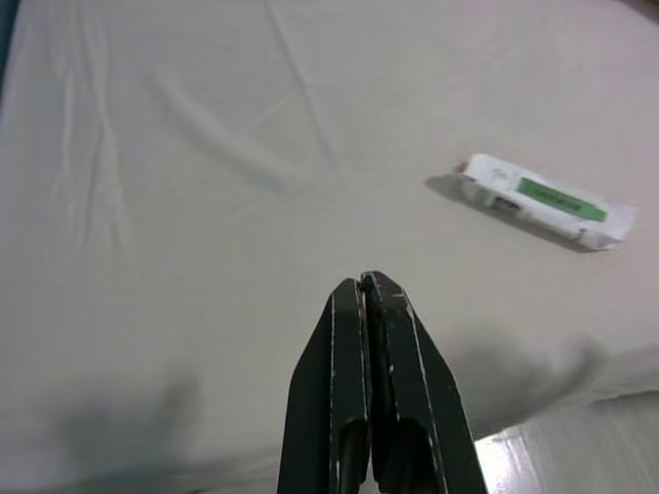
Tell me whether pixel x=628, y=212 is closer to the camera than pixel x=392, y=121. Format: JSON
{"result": true}
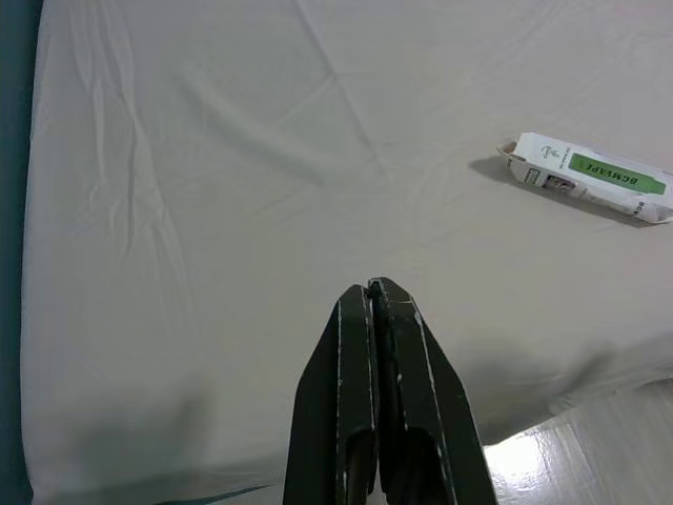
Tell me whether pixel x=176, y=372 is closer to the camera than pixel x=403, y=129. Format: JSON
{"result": true}
